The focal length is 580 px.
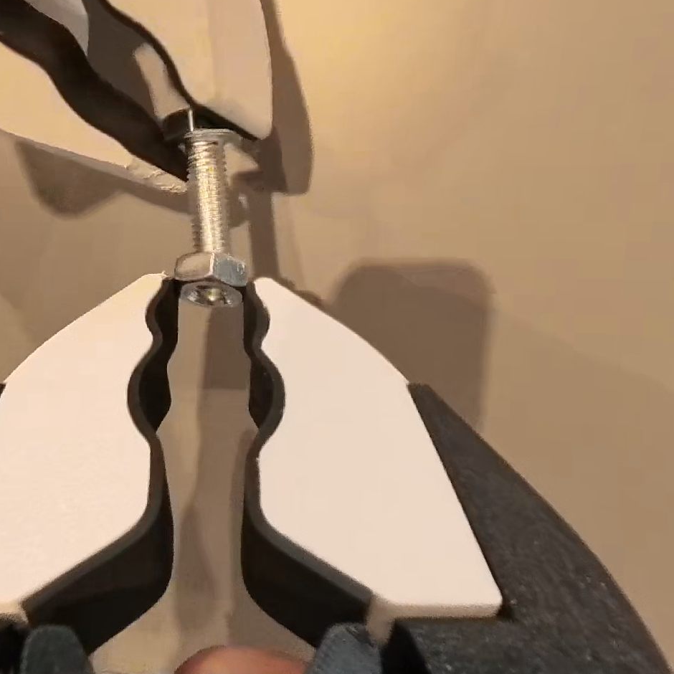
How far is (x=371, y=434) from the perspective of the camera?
88 millimetres

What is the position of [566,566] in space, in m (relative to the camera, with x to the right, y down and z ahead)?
(0.025, 0.027, 0.075)

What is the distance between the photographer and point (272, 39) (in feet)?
0.584

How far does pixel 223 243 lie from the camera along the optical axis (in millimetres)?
132

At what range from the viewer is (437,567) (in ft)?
0.235

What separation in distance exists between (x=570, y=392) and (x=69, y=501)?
0.574 feet

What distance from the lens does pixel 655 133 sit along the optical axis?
0.186 meters

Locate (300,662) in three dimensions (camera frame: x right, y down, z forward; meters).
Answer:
(-0.018, 0.135, 0.246)

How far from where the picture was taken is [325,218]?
19.3 centimetres

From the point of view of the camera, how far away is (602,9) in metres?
0.176

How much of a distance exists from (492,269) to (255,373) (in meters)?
0.117

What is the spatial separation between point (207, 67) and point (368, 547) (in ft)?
0.291

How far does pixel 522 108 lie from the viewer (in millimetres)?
184

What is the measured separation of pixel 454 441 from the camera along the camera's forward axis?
9.0 cm

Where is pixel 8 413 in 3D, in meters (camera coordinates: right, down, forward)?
(-0.050, 0.012, 0.080)
